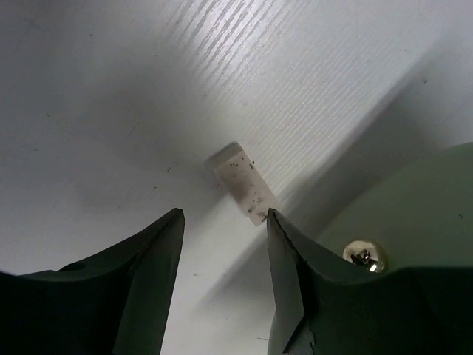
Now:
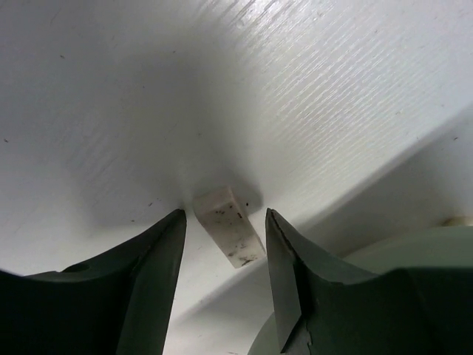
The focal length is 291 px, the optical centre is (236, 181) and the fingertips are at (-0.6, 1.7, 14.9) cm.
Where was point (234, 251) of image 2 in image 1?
[252, 206]
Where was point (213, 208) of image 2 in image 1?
[227, 161]
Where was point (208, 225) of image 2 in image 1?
[224, 180]
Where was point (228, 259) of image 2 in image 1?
[248, 216]
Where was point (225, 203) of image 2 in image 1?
[237, 156]
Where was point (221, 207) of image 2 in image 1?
[234, 160]
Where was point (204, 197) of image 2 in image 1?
[216, 155]
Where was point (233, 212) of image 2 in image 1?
[245, 164]
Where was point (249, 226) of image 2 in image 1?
[261, 177]
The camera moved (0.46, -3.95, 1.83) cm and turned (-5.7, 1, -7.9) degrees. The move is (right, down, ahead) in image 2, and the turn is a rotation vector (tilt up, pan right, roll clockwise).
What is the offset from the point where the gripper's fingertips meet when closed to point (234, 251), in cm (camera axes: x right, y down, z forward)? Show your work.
In image 1: (252, 206)
Lens distortion: small
Corrected for the turn = (252, 206) rotated by (5.7, -1, 7.9) degrees = (245, 179)
Disparity in y = 179 − 251 = -72 px
Pixels from centre = 179 − 181 = -2 px
Depth = (focal length × move down − pixels from centre × move ahead) ÷ disparity = (291 × (-3.95) − (-2) × 1.83) ÷ (-72) = (-1149.45 − (-3.66)) ÷ (-72) = -1145.79 ÷ (-72) = 15.9 cm
Right of the camera = (x − centre x) × depth ÷ focal length = (234 − 236) × 15.9 ÷ 291 = -0.1 cm
Down from the camera = (y − centre y) × depth ÷ focal length = (251 − 181) × 15.9 ÷ 291 = 3.8 cm
Offset = (right, down, depth) − fingertips = (-0.1, 3.8, 15.9) − (-0.6, 1.7, 14.9) = (0.5, 2.1, 1.0) cm
Would the fingertips close on that exact spot? no
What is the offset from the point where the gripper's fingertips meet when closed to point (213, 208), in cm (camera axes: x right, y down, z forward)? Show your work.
In image 1: (227, 161)
Lens distortion: small
Corrected for the turn = (227, 161) rotated by (5.7, -1, 7.9) degrees = (227, 130)
Disparity in y = 130 − 208 = -78 px
Pixels from centre = 130 − 181 = -51 px
Depth = (focal length × move down − pixels from centre × move ahead) ÷ disparity = (291 × (-3.95) − (-51) × 1.83) ÷ (-78) = (-1149.45 − (-93.33)) ÷ (-78) = -1056.12 ÷ (-78) = 13.5 cm
Right of the camera = (x − centre x) × depth ÷ focal length = (213 − 236) × 13.5 ÷ 291 = -1.1 cm
Down from the camera = (y − centre y) × depth ÷ focal length = (208 − 181) × 13.5 ÷ 291 = 1.3 cm
Offset = (right, down, depth) − fingertips = (-1.1, 1.3, 13.5) − (-0.6, 1.7, 14.9) = (-0.5, -0.4, -1.4) cm
Would the fingertips close on that exact spot? maybe
